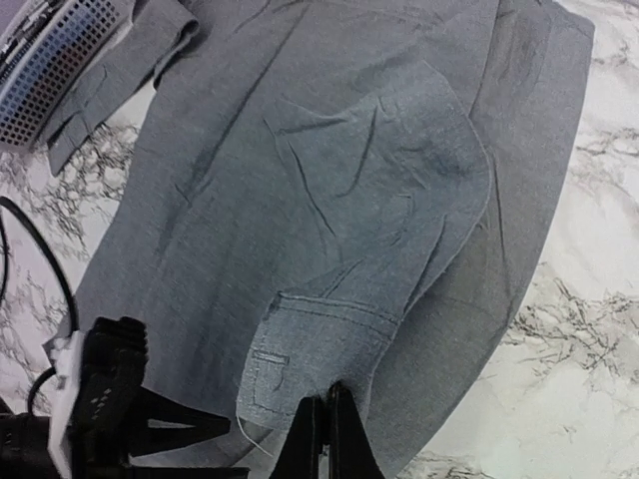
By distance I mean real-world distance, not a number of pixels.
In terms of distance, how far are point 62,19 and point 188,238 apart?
1.147ft

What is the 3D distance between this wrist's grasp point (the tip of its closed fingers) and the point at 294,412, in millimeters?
8

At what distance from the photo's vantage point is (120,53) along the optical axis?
326 millimetres

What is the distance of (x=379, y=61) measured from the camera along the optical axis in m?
0.268

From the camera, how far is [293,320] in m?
0.101

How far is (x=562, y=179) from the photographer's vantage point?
0.211 meters

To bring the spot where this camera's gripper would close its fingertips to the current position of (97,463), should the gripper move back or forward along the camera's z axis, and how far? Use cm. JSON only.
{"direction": "forward", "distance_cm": 3.3}

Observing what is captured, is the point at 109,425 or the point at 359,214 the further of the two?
the point at 359,214

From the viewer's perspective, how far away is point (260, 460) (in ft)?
0.744

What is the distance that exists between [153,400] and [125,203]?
0.680 feet

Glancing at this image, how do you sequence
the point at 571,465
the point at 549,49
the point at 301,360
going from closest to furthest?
the point at 301,360 → the point at 571,465 → the point at 549,49

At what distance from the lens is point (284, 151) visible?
27.3 centimetres

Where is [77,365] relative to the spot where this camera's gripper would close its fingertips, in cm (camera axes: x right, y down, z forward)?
(-9.2, -0.2, 1.2)

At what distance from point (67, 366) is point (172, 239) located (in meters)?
0.190

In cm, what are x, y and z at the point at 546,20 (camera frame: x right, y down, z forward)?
(22.8, -21.0, 23.3)

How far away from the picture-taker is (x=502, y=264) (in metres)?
0.212

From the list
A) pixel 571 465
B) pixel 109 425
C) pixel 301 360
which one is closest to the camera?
pixel 301 360

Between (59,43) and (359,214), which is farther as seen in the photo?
(59,43)

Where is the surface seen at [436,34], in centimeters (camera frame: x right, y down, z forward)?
(11.2, -18.0, 25.7)

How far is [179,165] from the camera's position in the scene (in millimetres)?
296

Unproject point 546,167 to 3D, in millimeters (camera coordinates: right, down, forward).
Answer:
(179, -53, 216)

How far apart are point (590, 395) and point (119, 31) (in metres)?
0.680

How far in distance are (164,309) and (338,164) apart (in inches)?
7.54

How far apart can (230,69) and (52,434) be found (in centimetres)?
32.9

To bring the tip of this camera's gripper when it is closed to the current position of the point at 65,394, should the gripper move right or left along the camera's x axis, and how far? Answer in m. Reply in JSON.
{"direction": "left", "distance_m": 0.102}

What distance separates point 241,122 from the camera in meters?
0.291

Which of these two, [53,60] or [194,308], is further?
[53,60]
